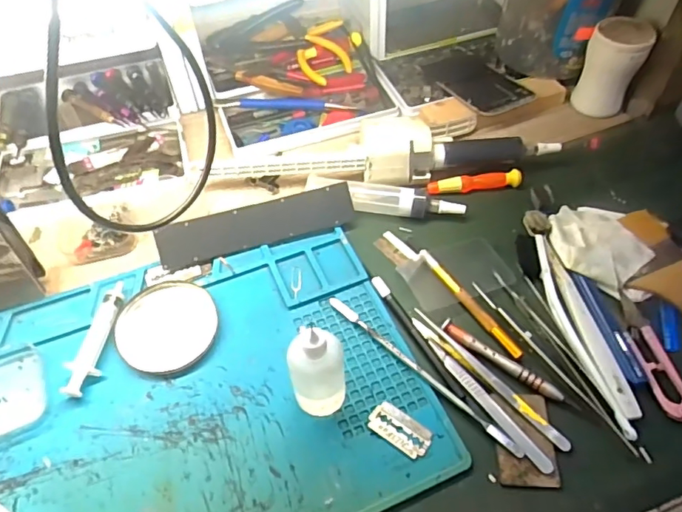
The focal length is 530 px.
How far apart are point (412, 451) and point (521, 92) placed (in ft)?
1.27

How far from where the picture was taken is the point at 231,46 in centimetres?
60.1

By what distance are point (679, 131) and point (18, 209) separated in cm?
64.9

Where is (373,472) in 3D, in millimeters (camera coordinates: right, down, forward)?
(21, 138, 337)

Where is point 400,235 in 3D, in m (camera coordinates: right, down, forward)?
(0.052, -0.018, 0.462)

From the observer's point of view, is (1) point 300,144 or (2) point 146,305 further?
(1) point 300,144

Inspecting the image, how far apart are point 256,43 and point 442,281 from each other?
14.02 inches

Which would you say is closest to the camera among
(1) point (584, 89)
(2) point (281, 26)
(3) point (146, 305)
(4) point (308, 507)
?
(4) point (308, 507)

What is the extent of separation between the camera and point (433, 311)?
0.41m

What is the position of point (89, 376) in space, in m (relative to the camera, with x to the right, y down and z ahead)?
(-0.181, 0.087, 0.381)

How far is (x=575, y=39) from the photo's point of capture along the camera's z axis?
20.74 inches

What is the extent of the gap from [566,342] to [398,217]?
173 mm

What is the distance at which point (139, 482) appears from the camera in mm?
339

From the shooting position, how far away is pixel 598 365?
37.5cm

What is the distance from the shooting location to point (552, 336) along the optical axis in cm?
38.9

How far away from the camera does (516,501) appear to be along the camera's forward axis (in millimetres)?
324

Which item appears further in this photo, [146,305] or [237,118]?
[237,118]

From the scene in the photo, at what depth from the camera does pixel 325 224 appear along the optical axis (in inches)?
18.13

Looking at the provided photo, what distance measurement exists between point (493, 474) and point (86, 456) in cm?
26.5

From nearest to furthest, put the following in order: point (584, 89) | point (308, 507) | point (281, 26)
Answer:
point (308, 507), point (584, 89), point (281, 26)

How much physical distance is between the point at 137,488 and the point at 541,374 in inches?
11.20

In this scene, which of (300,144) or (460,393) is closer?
(460,393)

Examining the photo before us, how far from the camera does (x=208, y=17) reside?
23.93 inches
